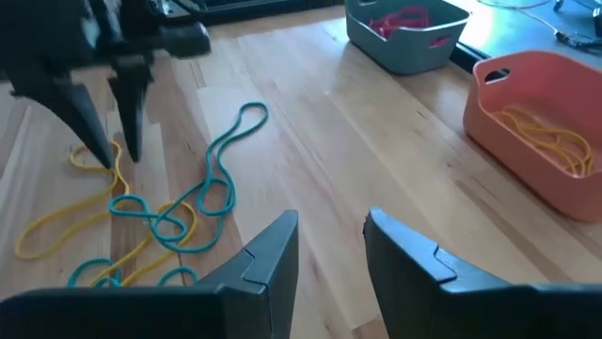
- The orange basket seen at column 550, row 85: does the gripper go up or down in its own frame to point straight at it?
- In the gripper frame, pointing straight at the orange basket seen at column 550, row 85 requires the gripper to move up.
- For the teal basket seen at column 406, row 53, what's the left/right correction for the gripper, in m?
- For the teal basket seen at column 406, row 53: 0.101 m to the right.
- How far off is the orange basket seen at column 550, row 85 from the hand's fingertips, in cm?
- Approximately 30.6 cm.
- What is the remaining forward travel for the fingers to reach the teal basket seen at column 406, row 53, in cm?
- Roughly 27.1 cm.
